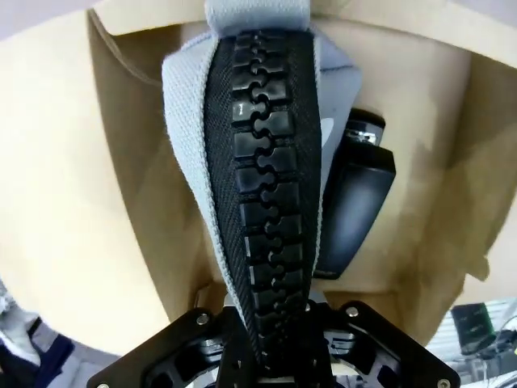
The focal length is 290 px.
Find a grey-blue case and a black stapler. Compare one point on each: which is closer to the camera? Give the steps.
Grey-blue case: at (262, 203), depth ≈ 6.8 cm
Black stapler: at (353, 212), depth ≈ 15.5 cm
Compare the depths: 6.8 < 15.5
Answer: grey-blue case
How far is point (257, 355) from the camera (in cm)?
8.1
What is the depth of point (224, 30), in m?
0.072
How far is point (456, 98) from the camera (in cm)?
15.1
